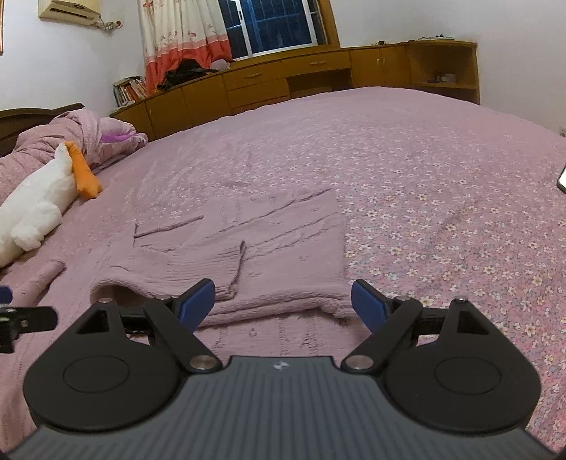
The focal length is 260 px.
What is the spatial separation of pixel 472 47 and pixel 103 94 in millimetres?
3328

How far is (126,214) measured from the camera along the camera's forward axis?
49.0cm

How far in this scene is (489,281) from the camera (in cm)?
16.5

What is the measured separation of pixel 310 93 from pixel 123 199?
223.3 cm

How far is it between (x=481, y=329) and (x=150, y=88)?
111.27 inches

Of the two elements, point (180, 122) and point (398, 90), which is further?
point (180, 122)

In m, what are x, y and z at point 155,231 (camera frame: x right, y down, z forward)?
(-0.197, 0.017, 0.375)

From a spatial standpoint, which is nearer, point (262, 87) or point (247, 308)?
point (247, 308)

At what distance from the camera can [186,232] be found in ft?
1.14

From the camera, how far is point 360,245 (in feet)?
0.83

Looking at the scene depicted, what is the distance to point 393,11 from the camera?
2.09 metres

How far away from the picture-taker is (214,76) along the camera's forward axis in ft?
6.72

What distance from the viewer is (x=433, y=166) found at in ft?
1.15

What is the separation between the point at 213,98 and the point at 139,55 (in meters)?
1.16

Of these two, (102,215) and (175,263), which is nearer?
(175,263)

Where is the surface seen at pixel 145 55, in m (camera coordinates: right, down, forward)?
(-1.407, -1.697, 2.048)

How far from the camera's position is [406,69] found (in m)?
1.86
